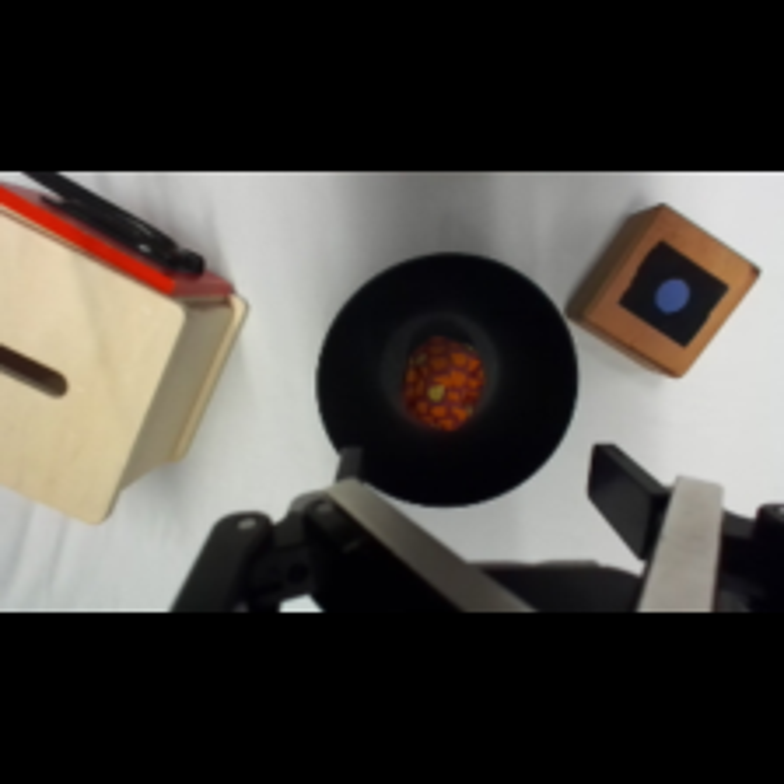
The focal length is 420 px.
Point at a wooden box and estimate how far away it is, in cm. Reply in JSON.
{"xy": [666, 288], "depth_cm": 29.0}
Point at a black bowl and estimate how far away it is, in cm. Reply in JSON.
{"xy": [523, 344], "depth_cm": 31.6}
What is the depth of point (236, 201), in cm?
31.7
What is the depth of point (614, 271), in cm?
29.1
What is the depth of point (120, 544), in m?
0.381
